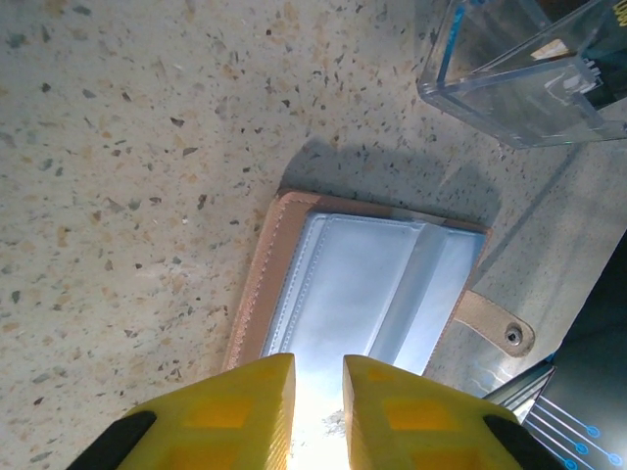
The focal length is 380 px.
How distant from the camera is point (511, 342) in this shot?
214 millimetres

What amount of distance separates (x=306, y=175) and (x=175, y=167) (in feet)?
0.138

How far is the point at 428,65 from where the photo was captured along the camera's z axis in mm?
135

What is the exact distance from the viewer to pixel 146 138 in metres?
0.086

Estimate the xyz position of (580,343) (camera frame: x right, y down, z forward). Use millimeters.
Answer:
(444, 181, 627)

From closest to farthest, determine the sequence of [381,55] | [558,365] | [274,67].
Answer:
[274,67] < [381,55] < [558,365]

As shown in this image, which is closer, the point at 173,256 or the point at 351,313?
the point at 173,256

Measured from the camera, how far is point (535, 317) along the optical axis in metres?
0.407

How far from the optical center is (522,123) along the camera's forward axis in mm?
163

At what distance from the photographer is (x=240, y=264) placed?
0.392 feet

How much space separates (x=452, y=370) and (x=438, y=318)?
0.386ft

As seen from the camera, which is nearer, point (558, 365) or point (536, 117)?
point (536, 117)

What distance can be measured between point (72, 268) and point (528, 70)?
0.137 m

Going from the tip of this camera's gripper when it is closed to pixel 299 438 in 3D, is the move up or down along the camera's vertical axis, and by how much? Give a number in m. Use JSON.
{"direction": "down", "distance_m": 0.067}

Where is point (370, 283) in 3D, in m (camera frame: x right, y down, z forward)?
(0.023, 0.019, 0.151)

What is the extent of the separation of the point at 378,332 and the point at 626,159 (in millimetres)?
362

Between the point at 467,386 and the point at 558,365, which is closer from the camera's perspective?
the point at 467,386

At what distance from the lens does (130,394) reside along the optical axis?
11.3cm

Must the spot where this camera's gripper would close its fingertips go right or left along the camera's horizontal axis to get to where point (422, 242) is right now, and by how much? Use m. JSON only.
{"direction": "right", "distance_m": 0.046}

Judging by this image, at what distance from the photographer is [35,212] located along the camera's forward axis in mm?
79

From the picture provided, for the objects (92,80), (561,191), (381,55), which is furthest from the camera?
(561,191)

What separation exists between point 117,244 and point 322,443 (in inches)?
6.66

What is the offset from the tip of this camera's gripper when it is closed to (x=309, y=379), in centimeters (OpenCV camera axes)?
(-0.3, 2.4, 6.0)

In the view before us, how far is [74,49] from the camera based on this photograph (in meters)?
0.072

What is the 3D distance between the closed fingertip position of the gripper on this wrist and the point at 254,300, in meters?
0.035

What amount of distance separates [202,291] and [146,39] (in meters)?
0.068

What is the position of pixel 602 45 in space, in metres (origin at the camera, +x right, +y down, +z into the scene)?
(0.099, -0.065, 0.130)
